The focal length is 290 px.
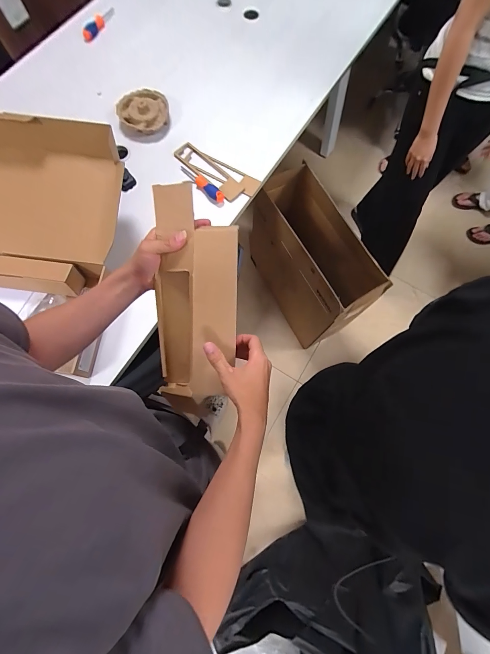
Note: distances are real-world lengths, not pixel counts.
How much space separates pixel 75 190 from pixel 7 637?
849 millimetres

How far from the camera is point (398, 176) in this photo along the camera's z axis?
1268mm

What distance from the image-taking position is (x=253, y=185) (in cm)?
86.3

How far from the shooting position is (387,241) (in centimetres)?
153.7

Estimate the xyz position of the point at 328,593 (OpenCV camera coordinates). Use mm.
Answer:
(261, 832, 915)

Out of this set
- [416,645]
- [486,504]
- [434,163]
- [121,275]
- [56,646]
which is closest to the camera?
[56,646]

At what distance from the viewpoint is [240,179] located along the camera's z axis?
34.50 inches

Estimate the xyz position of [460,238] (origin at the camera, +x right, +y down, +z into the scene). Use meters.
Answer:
(1.261, -0.519, 1.715)

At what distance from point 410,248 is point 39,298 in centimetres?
195.7

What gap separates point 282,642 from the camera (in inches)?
37.55

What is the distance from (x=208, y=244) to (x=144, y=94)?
76.8 cm

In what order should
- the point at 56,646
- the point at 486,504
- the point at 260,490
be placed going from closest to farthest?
the point at 56,646, the point at 486,504, the point at 260,490

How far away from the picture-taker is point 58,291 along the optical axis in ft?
2.37

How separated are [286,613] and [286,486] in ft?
1.42

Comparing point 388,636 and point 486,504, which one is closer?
point 486,504

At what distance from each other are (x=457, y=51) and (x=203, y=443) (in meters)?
1.12

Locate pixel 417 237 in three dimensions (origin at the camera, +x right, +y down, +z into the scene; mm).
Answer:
(1084, -564, 1837)

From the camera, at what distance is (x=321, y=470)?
549 mm

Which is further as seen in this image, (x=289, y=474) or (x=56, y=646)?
(x=289, y=474)

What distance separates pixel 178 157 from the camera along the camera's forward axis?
0.89 metres

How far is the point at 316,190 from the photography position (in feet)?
3.57

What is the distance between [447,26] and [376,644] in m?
1.66

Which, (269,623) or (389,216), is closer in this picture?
(269,623)
